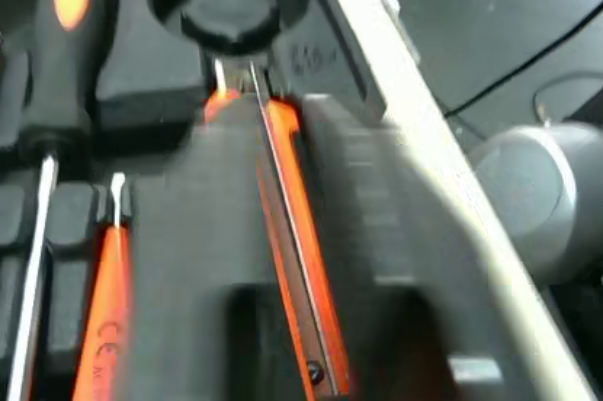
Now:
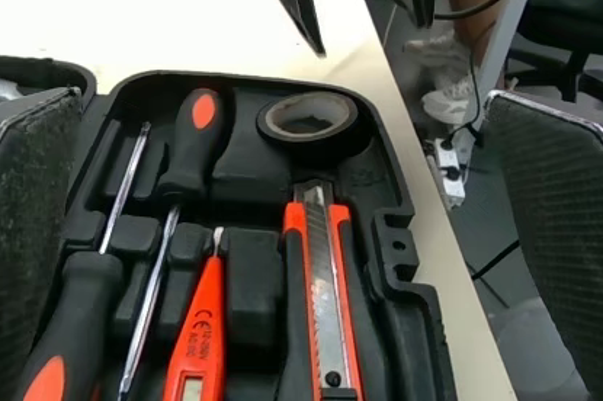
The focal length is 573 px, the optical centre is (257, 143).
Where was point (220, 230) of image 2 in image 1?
[119, 180]
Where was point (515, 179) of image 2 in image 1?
on the gripper
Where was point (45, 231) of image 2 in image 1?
on the gripper
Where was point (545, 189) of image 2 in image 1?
on the gripper
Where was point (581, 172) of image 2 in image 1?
on the gripper
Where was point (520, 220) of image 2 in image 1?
on the gripper
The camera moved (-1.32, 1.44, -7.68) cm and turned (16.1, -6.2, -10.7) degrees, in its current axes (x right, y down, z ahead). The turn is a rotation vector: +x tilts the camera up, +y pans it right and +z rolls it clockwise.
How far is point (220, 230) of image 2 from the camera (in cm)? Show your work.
Same point in image 1: (119, 180)
Lens distortion: small
Without the rotation = (119, 180) rotated by (-16.1, 6.2, 10.7) degrees = (158, 324)
Disparity in y = 324 − 230 = 94 px
Pixels from centre = 324 − 143 = 181 px
Depth = (focal length × move down − pixels from centre × move ahead) / disparity = (573 × 1.44 − 181 × (-7.68)) / 94 = (825.12 − (-1390.08)) / 94 = 2215.2 / 94 = 23.6 cm
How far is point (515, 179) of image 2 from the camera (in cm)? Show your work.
Same point in image 1: it moves with the camera, so can't triangulate
Estimated depth ≈ 9.1 cm
